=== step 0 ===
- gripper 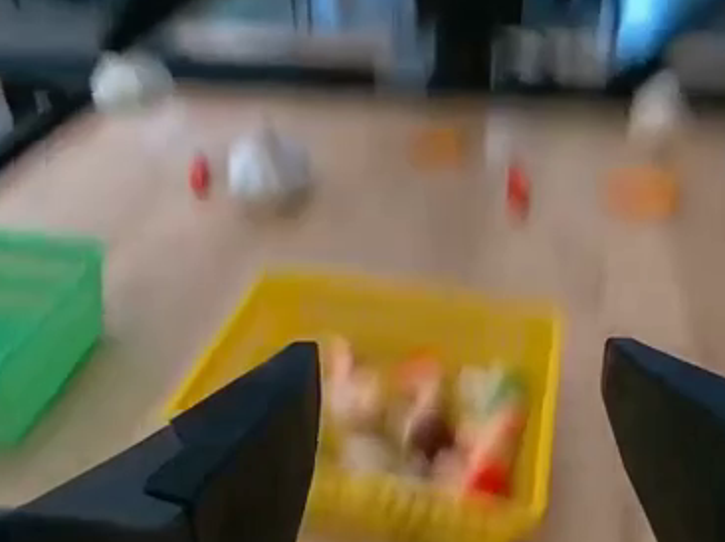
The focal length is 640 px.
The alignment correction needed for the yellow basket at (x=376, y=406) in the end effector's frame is 21 millimetres to the left and 108 millimetres down.
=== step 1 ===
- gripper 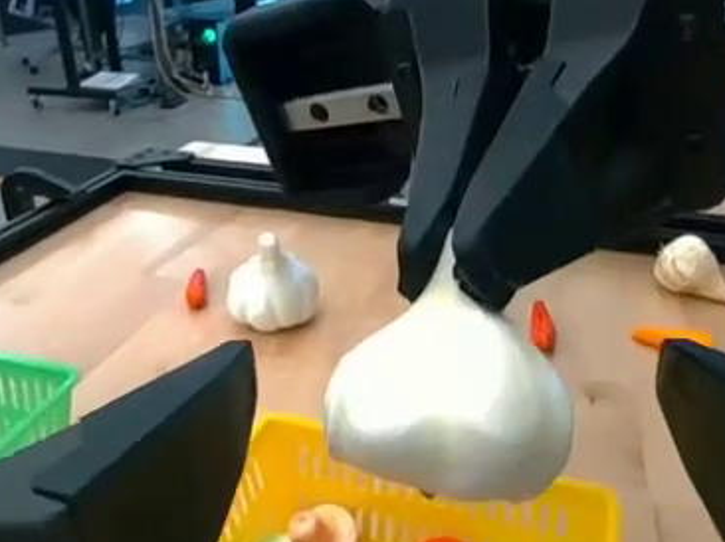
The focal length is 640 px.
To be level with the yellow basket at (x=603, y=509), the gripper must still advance 100 millimetres.
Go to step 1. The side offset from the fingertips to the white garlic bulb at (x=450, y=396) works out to 3 millimetres to the left.
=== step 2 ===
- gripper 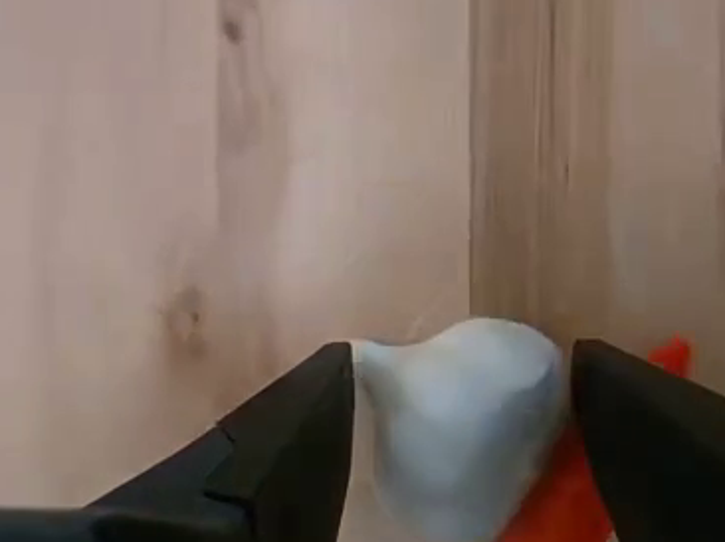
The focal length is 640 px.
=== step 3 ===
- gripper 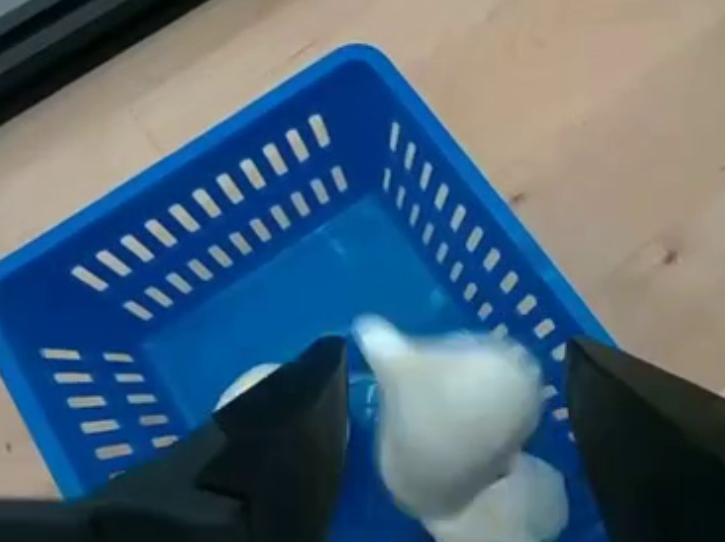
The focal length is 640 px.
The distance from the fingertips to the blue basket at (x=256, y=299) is 105 millimetres.
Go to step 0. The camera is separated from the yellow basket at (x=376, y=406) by 299 millimetres.
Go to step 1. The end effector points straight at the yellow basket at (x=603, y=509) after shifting 67 millimetres to the right and 114 millimetres down.
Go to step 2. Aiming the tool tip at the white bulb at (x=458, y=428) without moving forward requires 0 millimetres to the left and 6 millimetres down.
